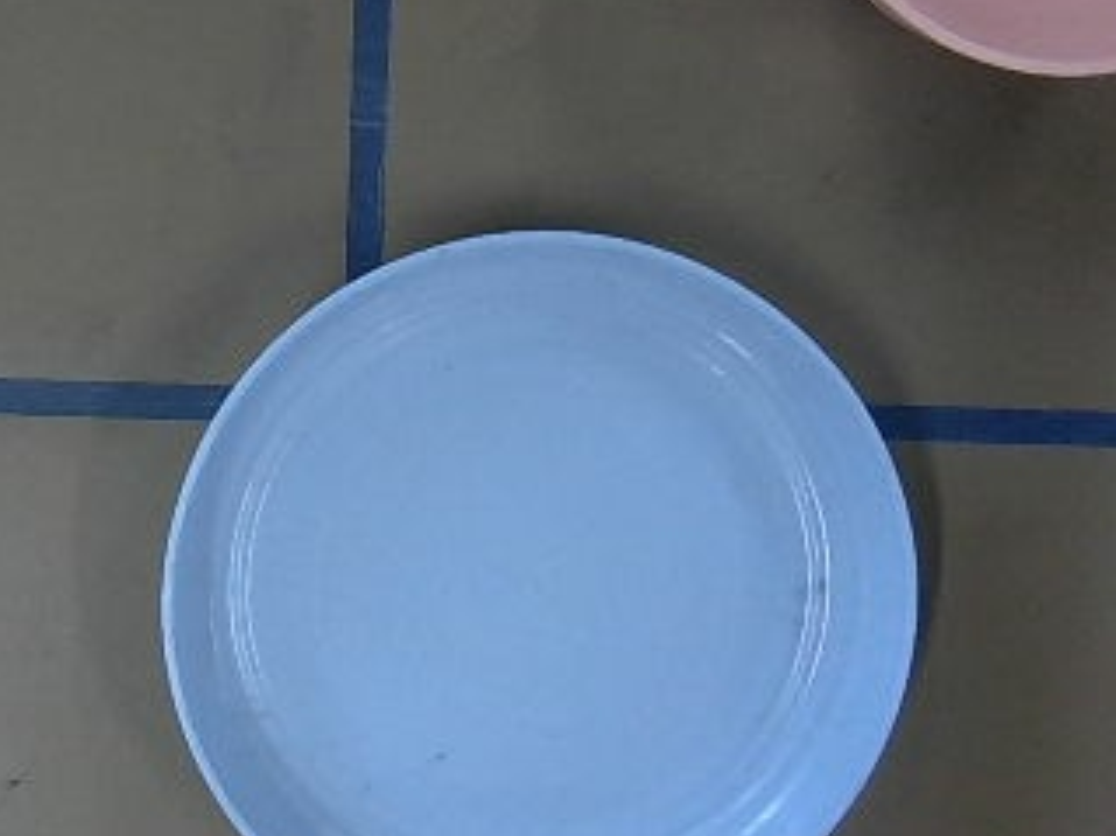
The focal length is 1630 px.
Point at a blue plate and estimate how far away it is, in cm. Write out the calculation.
Position in the image: (537, 599)
Opposite edges: (162, 601), (914, 601)
Size in pixels = 914 − 162 = 752 px
Actual size ≈ 20.2 cm
Depth = focal length × actual size ÷ size in pixels = 1630 × 20.2 ÷ 752 = 43.8 cm
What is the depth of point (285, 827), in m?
0.449
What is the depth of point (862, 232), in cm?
44.8
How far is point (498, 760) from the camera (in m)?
0.458
